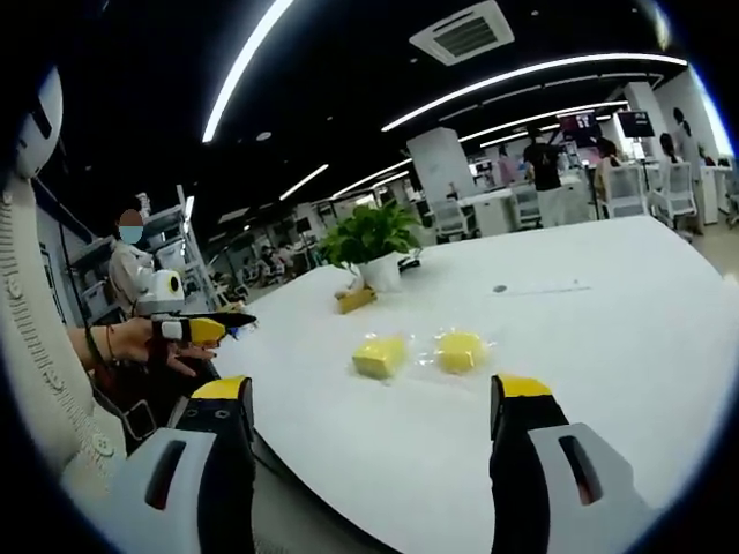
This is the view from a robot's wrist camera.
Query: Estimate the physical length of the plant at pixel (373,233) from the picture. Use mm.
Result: I'd guess 368 mm.
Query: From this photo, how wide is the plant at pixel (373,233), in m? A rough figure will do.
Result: About 0.20 m.
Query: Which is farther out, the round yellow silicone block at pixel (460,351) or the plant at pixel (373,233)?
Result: The plant, by depth.
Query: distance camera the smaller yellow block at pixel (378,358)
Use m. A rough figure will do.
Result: The smaller yellow block at pixel (378,358) sits about 0.43 m away.
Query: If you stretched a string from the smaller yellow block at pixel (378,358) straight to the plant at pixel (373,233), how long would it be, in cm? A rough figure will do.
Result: They're about 50 cm apart.
